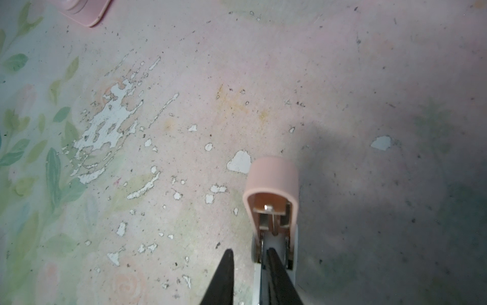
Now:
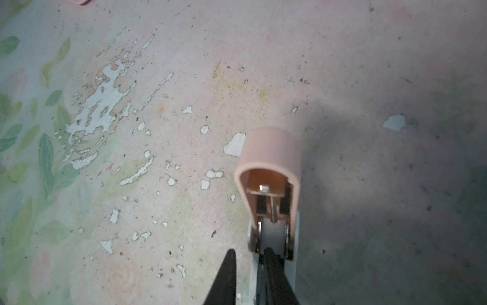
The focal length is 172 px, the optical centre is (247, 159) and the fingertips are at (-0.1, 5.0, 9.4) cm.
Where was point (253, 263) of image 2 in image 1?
[255, 273]
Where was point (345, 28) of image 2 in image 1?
[336, 57]
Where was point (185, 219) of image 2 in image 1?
[190, 231]
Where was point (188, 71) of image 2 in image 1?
[192, 92]
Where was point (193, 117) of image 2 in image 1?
[198, 135]
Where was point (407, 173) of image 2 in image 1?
[393, 189]
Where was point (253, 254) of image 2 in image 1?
[256, 264]
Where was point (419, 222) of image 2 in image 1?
[404, 233]
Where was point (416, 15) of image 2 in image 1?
[397, 48]
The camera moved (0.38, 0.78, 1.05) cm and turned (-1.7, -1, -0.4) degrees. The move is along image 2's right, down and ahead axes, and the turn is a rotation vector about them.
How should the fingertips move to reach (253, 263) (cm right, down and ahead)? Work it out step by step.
In image 1: (255, 273)
Lens distortion: small
With the camera's turn undone = (255, 273) rotated by (1.7, 1, 0.4) degrees = (257, 266)
Shift in x = 257 - 253 = 4 px, too small to triangulate
Estimated depth ~ 9.9 cm
Right of the camera ~ 0.3 cm
Down from the camera ~ 5.6 cm
Offset = (right, down, depth) - fingertips = (0.3, 5.6, 9.9) - (-0.1, 5.0, 9.4) = (0.4, 0.6, 0.5) cm
Would closing now pinch that exact spot? yes
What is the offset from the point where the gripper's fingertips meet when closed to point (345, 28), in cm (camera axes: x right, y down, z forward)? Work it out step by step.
In image 1: (336, 57)
Lens distortion: small
With the camera's turn undone = (336, 57) rotated by (1.7, 1, 0.4) degrees = (342, 50)
Shift in y = 50 - 28 = 22 px
Pixels from centre = 50 - 159 = -109 px
Depth = (focal length * move down - pixels from centre * move ahead) / shift = (172 * 0.78 - (-109) * 1.05) / 22 = (134.16 - (-114.45)) / 22 = 248.61 / 22 = 11.3 cm
Right of the camera ~ 6.4 cm
Down from the camera ~ -8.1 cm
Offset = (right, down, depth) - fingertips = (6.4, -8.1, 11.3) - (-0.1, 5.0, 9.4) = (6.5, -13.1, 1.9) cm
Would closing now pinch that exact spot? no
